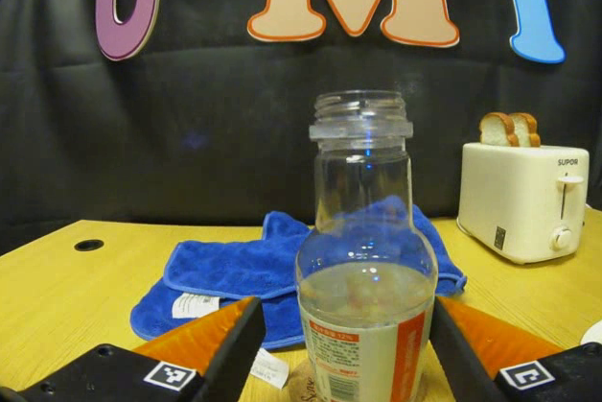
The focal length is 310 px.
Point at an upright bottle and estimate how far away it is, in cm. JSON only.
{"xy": [364, 300], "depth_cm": 9.9}
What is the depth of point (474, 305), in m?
0.24
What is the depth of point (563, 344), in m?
0.16
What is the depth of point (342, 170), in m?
0.10
